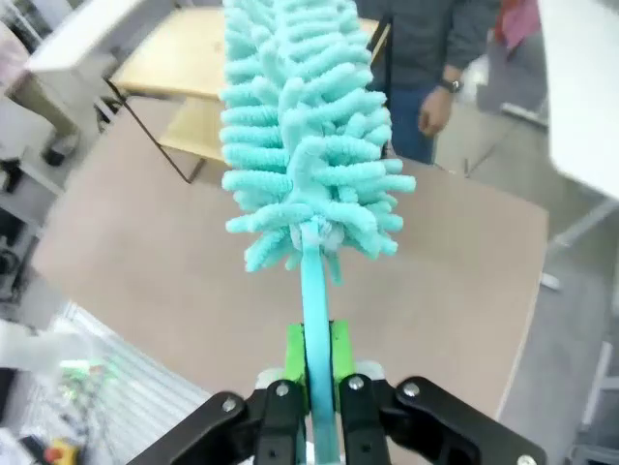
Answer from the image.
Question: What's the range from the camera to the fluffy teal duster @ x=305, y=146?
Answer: 11.9 cm

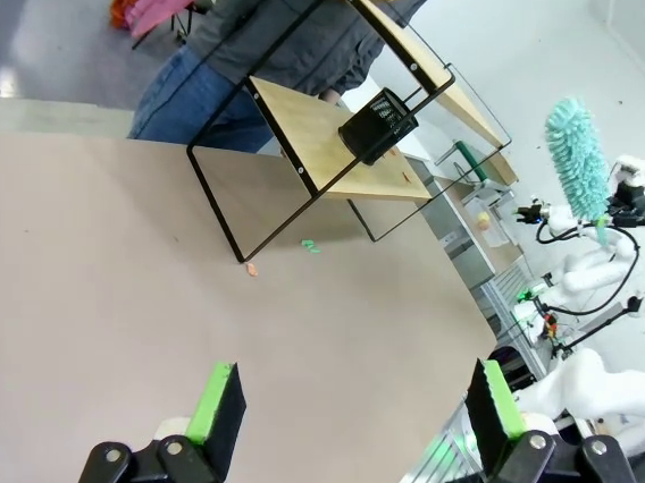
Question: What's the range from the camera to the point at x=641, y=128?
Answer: 269.0 cm

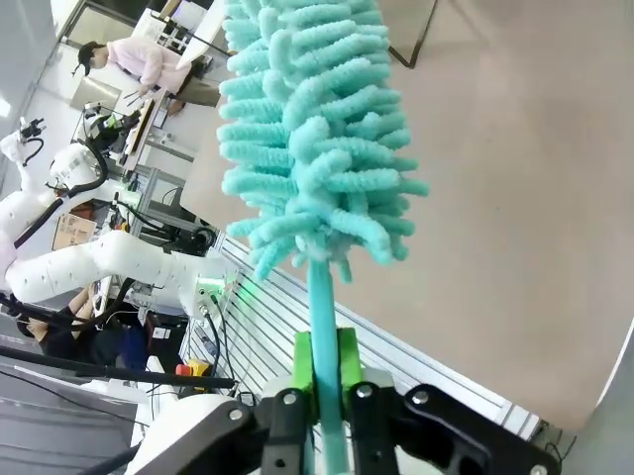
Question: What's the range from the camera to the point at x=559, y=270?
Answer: 30.2 cm

